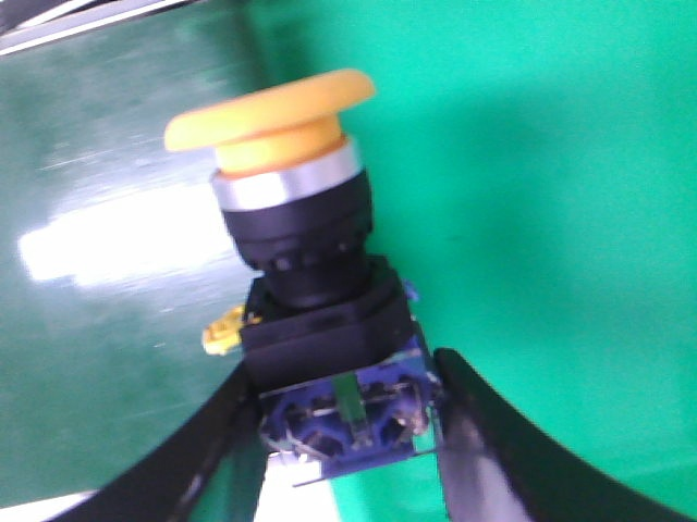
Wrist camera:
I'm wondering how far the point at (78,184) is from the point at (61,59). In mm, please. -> Looks like 40 millimeters.
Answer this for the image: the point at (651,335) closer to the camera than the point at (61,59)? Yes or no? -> No
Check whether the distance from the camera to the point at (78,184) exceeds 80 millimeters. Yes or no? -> Yes
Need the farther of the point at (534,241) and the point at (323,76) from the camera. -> My answer is the point at (534,241).
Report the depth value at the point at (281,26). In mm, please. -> It's 224 millimeters away.
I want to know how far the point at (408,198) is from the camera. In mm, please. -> It's 239 millimeters away.
